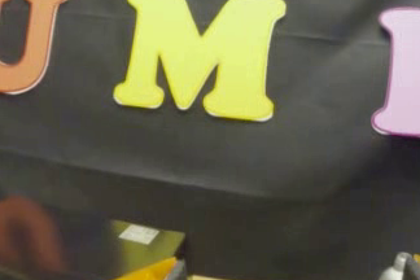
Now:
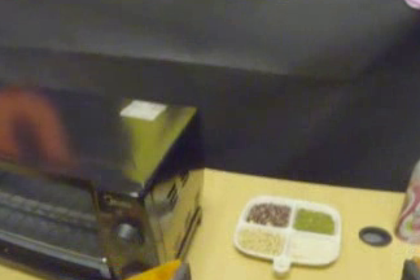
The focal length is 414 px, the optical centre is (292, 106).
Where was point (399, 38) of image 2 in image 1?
[368, 161]
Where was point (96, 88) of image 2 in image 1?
[91, 206]
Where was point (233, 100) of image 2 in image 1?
[217, 217]
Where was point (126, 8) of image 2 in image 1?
[116, 127]
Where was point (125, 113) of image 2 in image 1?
[122, 236]
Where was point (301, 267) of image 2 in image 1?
out of view
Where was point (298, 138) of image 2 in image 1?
[277, 248]
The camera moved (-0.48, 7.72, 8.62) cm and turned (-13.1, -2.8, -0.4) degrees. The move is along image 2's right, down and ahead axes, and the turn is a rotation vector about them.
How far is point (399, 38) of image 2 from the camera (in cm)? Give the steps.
Match in image 1: (368, 161)
Lens distortion: too large to triangulate
Depth by eye: about 75.3 cm
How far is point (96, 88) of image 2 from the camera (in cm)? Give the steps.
Match in image 1: (91, 206)
Lens distortion: too large to triangulate
Depth by eye: about 82.7 cm
